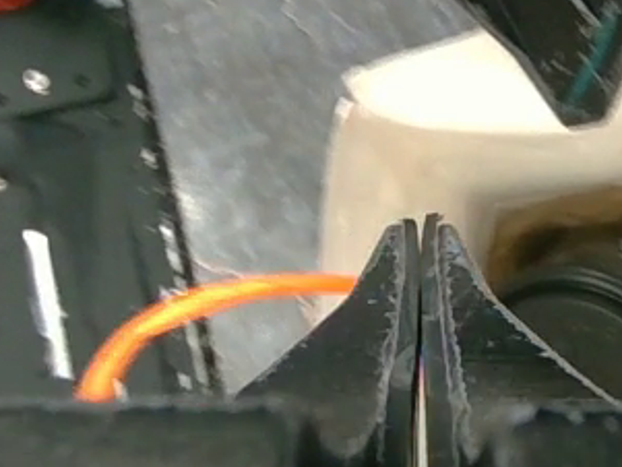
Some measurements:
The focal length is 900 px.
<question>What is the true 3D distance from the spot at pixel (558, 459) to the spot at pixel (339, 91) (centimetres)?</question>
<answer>45.5 centimetres</answer>
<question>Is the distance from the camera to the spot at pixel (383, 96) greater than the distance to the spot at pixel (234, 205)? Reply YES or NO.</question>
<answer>NO</answer>
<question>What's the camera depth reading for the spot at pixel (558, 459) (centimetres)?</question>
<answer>3.3 centimetres</answer>
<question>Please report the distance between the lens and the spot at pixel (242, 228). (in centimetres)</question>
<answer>46.7 centimetres</answer>
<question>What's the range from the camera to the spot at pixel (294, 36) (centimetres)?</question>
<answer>48.5 centimetres</answer>
